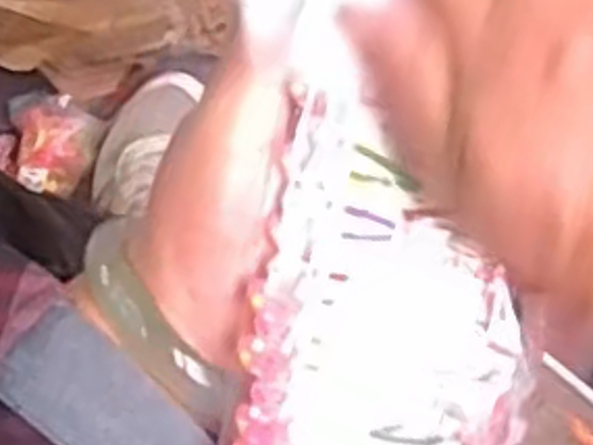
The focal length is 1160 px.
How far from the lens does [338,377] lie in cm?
32.9

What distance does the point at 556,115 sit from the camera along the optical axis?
0.975 ft

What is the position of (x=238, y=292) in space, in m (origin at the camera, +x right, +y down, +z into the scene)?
(-0.016, 0.019, 0.328)

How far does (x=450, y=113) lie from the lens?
11.96 inches

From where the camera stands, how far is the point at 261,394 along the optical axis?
0.33m

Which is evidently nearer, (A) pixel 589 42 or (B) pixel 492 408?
(A) pixel 589 42

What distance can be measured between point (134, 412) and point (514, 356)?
0.362 ft

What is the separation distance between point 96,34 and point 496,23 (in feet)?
1.38

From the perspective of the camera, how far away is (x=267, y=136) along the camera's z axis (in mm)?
318

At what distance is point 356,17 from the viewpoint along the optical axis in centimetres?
30.8

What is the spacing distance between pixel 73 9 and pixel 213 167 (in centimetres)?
38.0

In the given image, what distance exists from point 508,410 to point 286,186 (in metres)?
0.10

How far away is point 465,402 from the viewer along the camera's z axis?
0.34 metres

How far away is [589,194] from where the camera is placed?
29.6 centimetres

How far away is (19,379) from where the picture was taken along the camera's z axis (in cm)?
31.5

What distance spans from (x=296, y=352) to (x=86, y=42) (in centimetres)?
40.5

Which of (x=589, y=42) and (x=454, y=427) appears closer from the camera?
(x=589, y=42)

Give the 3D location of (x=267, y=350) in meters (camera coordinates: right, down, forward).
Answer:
(-0.008, 0.035, 0.326)

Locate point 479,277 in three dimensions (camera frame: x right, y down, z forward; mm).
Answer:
(54, 16, 338)

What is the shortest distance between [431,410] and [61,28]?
1.358 feet
